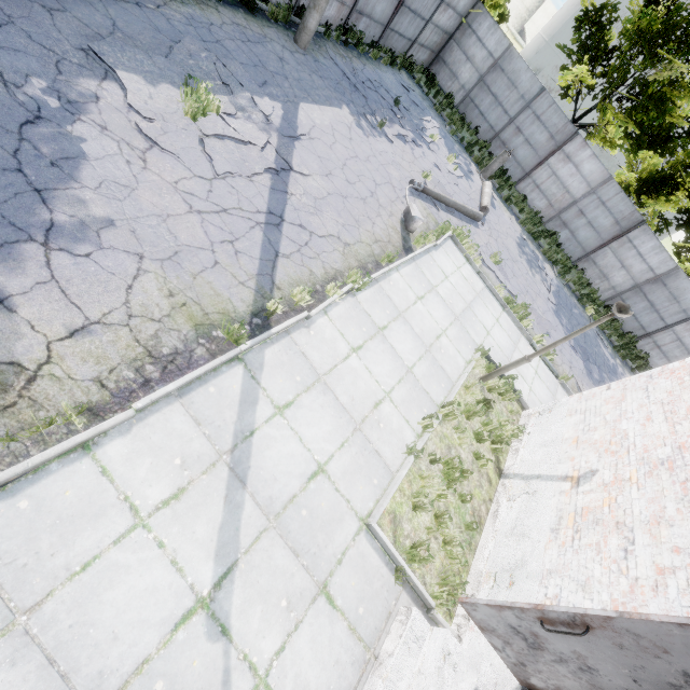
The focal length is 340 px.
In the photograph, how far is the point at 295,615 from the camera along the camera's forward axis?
392 cm

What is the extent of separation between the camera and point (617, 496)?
510 centimetres

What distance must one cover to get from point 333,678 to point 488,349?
713cm

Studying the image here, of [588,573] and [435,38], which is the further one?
[435,38]

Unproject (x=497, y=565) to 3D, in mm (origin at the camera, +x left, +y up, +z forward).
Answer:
(-2396, -3462, 5418)

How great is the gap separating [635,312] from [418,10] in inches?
763

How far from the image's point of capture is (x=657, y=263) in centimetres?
1833

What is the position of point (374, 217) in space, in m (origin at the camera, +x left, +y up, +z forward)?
(-0.78, 3.35, 9.05)

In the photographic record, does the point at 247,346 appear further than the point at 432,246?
No

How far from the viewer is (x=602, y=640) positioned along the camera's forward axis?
2928 millimetres

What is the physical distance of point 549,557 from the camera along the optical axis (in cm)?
495

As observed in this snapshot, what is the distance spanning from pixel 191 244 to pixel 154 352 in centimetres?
193

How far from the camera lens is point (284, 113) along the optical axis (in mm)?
8516

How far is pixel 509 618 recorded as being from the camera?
3469mm

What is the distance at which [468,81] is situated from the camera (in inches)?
777

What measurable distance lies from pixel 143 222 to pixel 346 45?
1379cm

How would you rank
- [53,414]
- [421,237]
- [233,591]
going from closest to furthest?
1. [53,414]
2. [233,591]
3. [421,237]

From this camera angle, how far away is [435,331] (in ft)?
27.2

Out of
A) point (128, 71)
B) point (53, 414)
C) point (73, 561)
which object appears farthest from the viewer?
point (128, 71)

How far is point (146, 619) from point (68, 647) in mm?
561

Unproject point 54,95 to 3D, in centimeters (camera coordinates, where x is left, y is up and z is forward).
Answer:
(425, 365, 505)

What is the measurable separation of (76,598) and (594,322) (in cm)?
816

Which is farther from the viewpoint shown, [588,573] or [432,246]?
[432,246]
